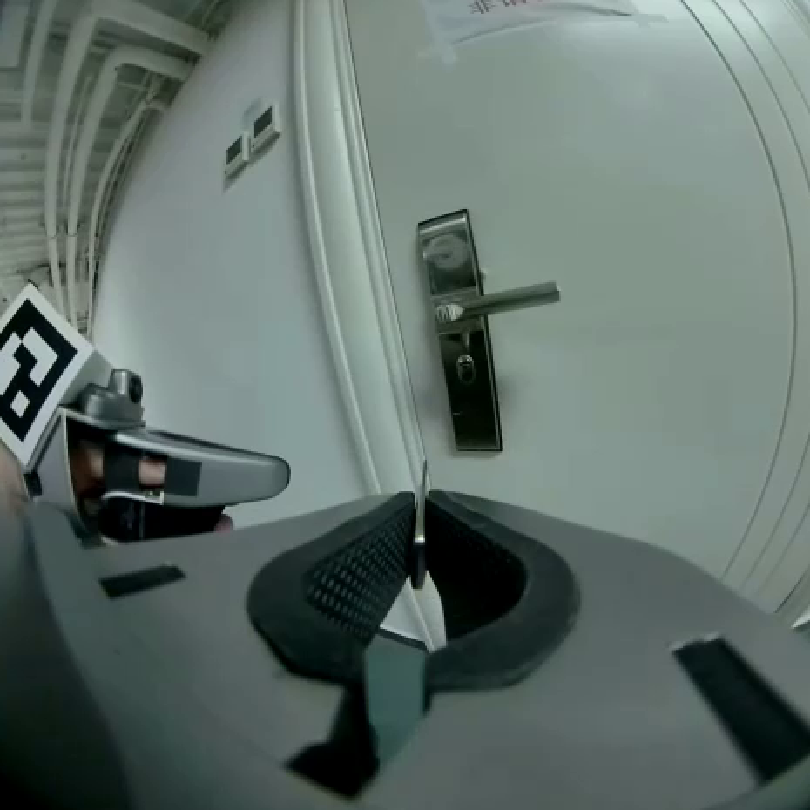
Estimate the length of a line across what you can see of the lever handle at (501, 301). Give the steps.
Real size ≈ 13.2 cm
Endpoints: (435, 314), (560, 290)
Size in pixels = √((560 - 435)² + (314 - 290)²) = 127 px
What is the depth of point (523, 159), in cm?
26.1
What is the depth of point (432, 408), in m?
0.391
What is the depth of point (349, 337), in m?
0.391
